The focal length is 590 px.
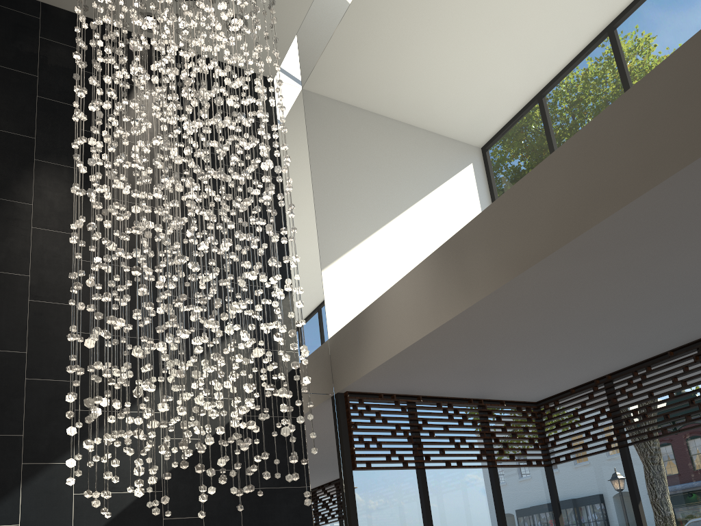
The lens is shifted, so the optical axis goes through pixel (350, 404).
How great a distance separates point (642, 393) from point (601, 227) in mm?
2618

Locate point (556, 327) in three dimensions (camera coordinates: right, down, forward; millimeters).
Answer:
(1394, -521, 3985)

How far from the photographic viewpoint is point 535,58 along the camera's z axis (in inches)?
225

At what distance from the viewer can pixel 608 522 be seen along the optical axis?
5262mm

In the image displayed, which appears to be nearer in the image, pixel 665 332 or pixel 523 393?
pixel 665 332

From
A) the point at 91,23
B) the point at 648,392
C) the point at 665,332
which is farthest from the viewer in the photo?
the point at 648,392

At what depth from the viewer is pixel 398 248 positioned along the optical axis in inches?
228

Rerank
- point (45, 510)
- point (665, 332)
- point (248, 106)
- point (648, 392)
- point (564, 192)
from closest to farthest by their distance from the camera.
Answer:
1. point (564, 192)
2. point (45, 510)
3. point (665, 332)
4. point (648, 392)
5. point (248, 106)

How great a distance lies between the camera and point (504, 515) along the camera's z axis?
5392 millimetres

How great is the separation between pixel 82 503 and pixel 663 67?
153 inches

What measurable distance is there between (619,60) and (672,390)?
305 centimetres

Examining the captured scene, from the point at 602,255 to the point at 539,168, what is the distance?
1.82 ft

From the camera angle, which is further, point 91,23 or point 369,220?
point 369,220

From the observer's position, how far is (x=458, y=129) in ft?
21.5

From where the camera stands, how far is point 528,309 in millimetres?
3622

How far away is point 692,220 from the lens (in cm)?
280

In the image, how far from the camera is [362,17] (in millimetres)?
5095

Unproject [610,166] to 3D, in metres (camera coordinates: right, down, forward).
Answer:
(1.18, -1.09, 2.69)

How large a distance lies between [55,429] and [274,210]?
199 cm

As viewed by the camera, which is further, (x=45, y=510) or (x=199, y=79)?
(x=199, y=79)

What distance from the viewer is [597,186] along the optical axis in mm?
2747

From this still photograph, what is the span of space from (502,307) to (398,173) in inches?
124

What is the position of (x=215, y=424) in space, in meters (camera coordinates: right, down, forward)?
(-0.99, 0.14, 4.36)
